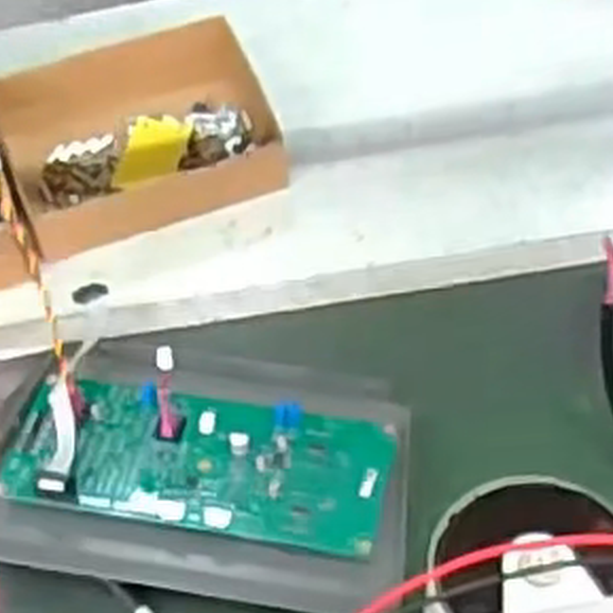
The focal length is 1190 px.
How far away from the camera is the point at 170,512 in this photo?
601 millimetres

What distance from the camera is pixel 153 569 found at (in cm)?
60.8

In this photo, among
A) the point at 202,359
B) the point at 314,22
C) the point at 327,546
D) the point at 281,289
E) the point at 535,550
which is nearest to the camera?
the point at 535,550

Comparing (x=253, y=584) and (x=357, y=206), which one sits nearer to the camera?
(x=253, y=584)

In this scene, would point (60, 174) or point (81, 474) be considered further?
point (60, 174)

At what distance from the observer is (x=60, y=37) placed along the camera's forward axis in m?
0.847

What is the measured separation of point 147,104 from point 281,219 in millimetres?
137

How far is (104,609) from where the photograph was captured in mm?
608

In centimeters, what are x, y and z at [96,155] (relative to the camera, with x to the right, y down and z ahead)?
(-14.2, -10.2, 80.9)

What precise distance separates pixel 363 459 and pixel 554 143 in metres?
0.294

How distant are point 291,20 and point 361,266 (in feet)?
0.779

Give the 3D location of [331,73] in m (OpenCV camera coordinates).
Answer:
(0.018, -0.167, 0.864)

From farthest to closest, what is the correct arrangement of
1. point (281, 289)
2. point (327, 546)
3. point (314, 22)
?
point (314, 22) > point (281, 289) > point (327, 546)

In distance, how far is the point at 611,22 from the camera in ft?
2.964

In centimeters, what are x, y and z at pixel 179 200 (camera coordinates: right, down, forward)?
(-8.4, -7.0, 78.9)

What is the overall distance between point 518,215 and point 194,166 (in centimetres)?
21.6

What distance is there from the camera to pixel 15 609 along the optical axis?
610 millimetres

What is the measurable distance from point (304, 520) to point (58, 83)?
399 millimetres

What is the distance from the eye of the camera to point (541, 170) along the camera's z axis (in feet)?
2.578

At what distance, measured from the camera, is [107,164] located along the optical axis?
0.804m

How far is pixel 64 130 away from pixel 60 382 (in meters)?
0.240

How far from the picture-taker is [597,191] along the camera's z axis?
30.42 inches
